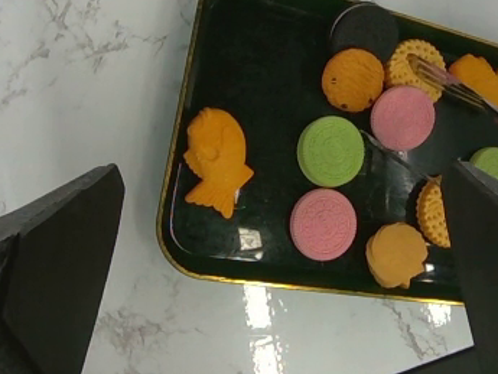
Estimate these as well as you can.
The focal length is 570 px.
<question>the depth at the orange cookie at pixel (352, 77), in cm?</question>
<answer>Approximately 35.8 centimetres.</answer>
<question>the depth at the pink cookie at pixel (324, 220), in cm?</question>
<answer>Approximately 35.3 centimetres.</answer>
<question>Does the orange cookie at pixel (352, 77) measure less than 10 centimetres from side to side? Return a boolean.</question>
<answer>true</answer>
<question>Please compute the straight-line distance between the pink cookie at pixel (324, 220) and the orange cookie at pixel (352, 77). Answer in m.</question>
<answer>It comes to 0.091 metres.</answer>
